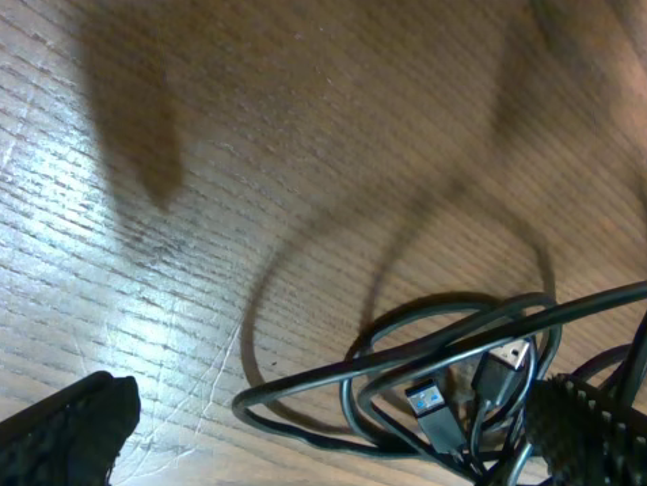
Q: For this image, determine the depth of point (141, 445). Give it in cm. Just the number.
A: 16.2
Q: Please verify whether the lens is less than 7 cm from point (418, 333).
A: no
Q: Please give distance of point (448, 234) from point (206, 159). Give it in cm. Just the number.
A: 8.2
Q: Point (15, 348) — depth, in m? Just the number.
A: 0.133
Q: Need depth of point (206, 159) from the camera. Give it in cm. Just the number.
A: 12.0
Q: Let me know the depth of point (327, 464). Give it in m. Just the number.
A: 0.191
